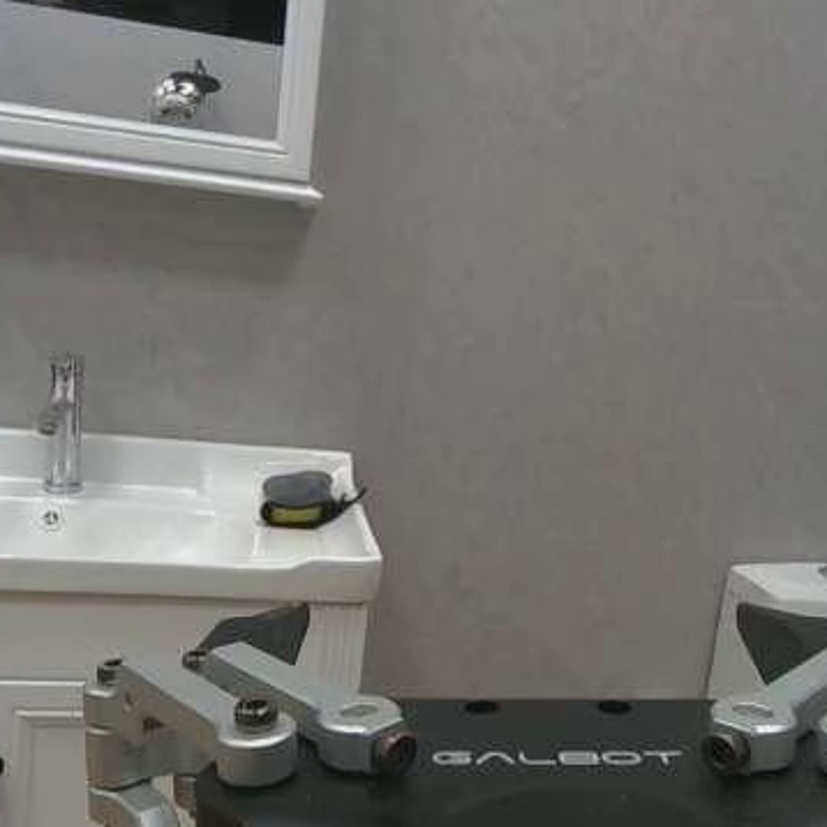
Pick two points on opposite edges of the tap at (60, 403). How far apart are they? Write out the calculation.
Actual size: about 19.4 cm
Edge pixels: (60, 354), (60, 493)
Apparent size = 493 - 354 = 139 px
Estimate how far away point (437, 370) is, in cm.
141.4
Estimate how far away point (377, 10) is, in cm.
131.1
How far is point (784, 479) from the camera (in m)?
1.58
